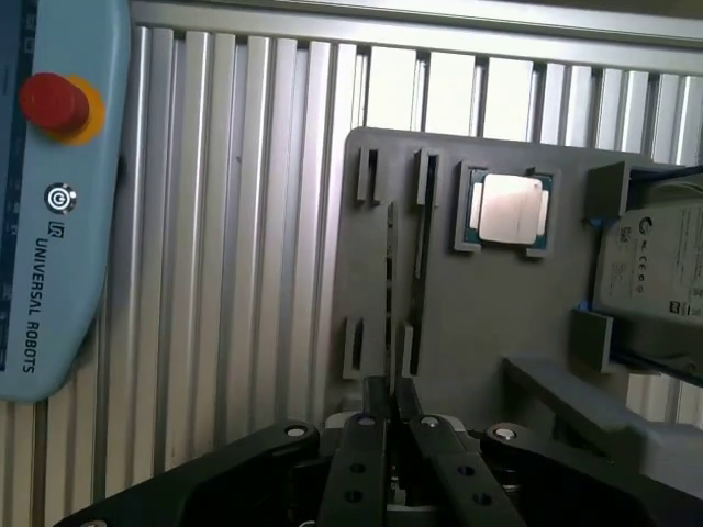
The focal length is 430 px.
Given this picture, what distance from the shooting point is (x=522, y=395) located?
0.291 meters

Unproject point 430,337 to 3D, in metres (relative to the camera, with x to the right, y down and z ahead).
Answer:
(0.053, 0.046, 0.287)

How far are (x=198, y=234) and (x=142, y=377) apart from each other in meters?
0.103

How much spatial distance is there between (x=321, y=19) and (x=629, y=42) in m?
0.211

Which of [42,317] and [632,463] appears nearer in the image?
[632,463]

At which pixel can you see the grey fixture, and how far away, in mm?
(483,318), 287 mm

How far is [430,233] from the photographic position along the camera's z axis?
258 millimetres

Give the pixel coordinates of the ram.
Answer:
[390, 284]

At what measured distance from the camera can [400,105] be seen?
0.286m

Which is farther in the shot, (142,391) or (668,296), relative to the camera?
(142,391)

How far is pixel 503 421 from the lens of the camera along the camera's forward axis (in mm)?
291

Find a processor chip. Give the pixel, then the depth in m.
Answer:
(508,210), 0.269 m

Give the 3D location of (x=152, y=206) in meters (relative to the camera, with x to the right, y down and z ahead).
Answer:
(-0.132, -0.041, 0.285)

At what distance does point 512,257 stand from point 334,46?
183 mm

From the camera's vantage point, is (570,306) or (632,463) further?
(570,306)

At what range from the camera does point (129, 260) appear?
0.936 feet

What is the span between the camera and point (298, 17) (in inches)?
11.11

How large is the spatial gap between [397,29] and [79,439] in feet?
1.137

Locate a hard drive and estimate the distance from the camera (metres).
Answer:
(654, 265), 0.232 metres

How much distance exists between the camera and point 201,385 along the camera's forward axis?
0.289 m

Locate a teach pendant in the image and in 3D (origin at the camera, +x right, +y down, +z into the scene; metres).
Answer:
(55, 199), at (-0.167, -0.039, 0.242)

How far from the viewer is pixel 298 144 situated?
28.8 cm
